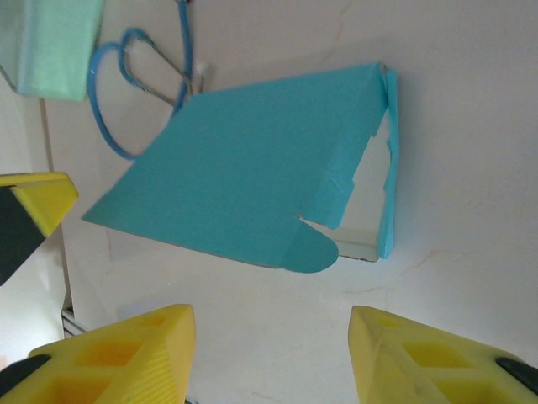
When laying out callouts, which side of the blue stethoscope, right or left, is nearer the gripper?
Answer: right
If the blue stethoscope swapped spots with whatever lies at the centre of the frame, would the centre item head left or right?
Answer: left
